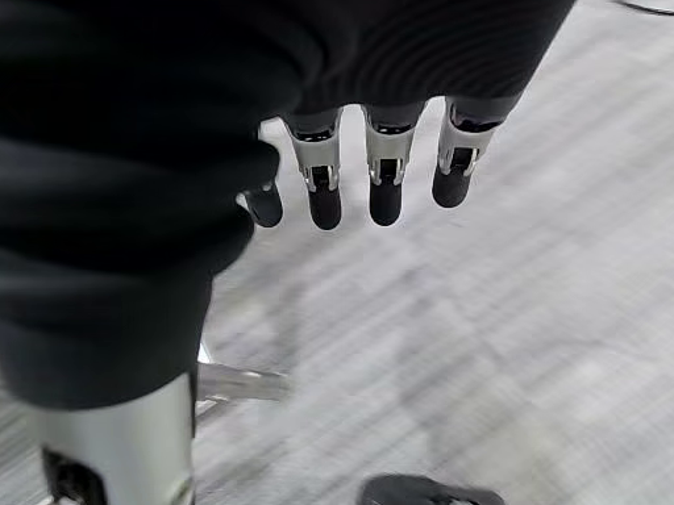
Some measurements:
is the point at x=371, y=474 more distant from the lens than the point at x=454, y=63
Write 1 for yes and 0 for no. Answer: 1
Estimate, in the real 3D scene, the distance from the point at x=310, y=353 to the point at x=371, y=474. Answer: The segment joining the point at x=310, y=353 and the point at x=371, y=474 has a length of 185 mm.
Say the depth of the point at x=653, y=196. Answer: By my estimate, the point at x=653, y=196 is 586 mm from the camera.
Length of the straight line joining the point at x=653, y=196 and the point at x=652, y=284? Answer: In the real scene, the point at x=653, y=196 and the point at x=652, y=284 are separated by 129 mm, point to point.
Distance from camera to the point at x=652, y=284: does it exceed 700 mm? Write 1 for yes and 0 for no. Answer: 0
